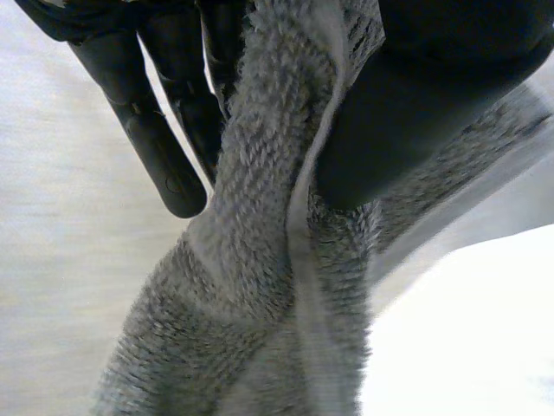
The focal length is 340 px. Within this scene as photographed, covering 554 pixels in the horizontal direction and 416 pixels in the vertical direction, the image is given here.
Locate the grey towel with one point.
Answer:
[259, 286]

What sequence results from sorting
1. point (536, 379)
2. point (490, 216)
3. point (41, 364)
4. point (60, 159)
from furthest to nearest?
point (490, 216) > point (60, 159) > point (41, 364) > point (536, 379)

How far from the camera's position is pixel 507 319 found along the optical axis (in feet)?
1.51

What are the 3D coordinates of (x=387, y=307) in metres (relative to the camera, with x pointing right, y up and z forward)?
(0.244, -0.215, 0.756)

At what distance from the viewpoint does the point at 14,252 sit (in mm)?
524

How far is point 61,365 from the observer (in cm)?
50.9

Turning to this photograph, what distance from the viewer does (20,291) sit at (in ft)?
1.69

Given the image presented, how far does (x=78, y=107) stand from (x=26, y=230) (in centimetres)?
24.1

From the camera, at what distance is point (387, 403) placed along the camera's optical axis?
43.2 cm

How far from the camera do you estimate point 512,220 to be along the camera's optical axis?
103.3 cm

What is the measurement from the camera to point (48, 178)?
1.872 feet

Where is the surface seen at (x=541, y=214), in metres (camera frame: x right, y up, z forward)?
(0.865, -0.012, 1.105)

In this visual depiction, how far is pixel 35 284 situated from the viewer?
52.3 cm

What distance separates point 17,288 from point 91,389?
0.19 metres

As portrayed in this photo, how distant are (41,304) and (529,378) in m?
0.65

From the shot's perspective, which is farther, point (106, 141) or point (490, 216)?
point (490, 216)

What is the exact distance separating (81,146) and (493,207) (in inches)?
42.77

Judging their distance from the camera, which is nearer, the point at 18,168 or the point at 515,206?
the point at 18,168
